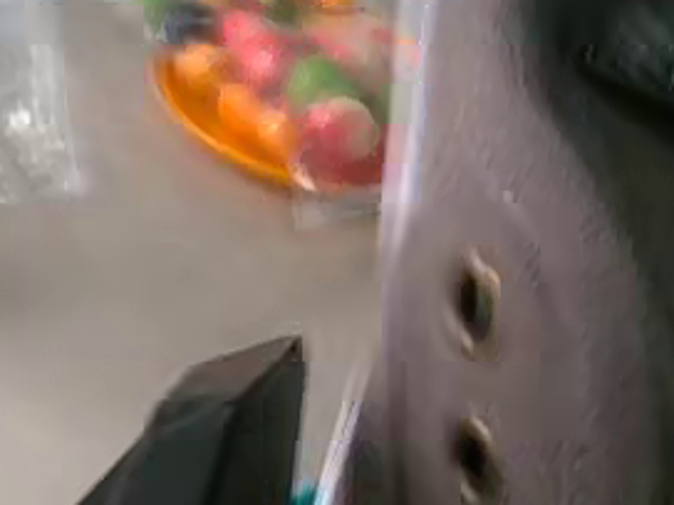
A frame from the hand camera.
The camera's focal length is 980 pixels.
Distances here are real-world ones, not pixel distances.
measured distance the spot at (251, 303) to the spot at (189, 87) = 0.15 metres.
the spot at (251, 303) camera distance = 0.43 metres.
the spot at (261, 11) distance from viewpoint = 0.54 metres.
